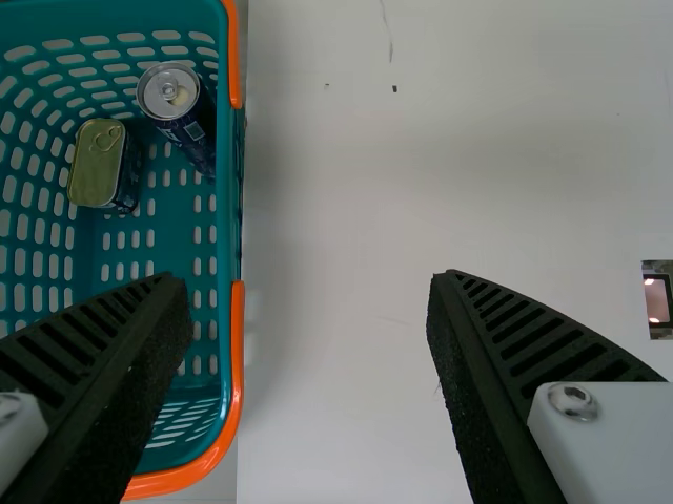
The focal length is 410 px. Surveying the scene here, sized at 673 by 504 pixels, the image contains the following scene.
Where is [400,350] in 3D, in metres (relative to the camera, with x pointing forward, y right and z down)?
(0.311, 0.048, 0.079)

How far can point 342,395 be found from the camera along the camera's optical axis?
0.307 metres

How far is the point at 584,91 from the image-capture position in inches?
13.48

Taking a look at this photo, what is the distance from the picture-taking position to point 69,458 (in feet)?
0.204

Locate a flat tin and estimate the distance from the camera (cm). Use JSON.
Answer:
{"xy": [96, 162], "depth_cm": 44.3}

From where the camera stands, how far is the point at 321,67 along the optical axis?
0.355 m

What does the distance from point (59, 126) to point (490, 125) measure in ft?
1.447

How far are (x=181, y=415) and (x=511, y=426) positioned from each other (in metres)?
0.376

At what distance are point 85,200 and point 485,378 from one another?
47.1cm

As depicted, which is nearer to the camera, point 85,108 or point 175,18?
point 175,18

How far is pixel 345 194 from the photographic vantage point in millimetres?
334

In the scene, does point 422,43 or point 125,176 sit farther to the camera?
point 125,176

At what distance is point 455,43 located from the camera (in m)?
0.355

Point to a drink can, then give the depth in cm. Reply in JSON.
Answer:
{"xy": [170, 93], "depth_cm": 34.2}

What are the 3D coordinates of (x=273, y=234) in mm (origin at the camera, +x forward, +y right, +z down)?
(331, -50, -9)

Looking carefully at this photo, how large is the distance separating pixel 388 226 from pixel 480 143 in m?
0.104

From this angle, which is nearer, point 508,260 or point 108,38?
point 508,260

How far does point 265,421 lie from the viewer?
0.306 meters

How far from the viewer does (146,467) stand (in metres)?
0.260
